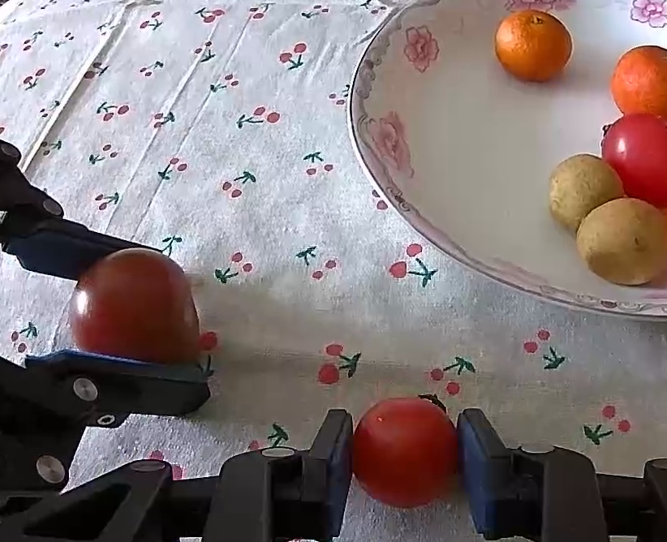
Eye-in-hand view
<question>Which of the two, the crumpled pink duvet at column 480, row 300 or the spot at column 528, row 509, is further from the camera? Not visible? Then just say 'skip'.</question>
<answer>skip</answer>
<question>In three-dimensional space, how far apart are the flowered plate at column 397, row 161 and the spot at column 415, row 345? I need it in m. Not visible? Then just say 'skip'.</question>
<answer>~0.061 m</answer>
